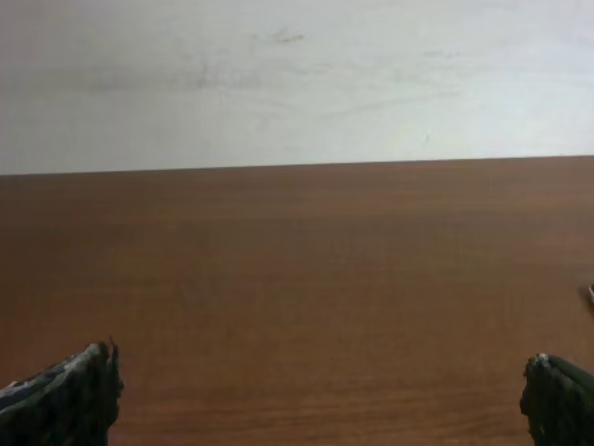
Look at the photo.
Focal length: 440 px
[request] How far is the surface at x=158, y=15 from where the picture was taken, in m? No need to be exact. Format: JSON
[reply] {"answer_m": 0.53}
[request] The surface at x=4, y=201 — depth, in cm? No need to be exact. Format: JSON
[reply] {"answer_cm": 59}
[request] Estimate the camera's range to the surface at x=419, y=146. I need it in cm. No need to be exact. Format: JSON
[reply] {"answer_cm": 60}
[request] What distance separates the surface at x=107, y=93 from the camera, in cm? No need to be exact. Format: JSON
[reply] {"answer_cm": 59}
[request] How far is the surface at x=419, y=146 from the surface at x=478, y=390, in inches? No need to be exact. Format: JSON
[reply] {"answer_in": 15}
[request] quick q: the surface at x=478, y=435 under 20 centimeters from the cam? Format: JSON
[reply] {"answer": false}
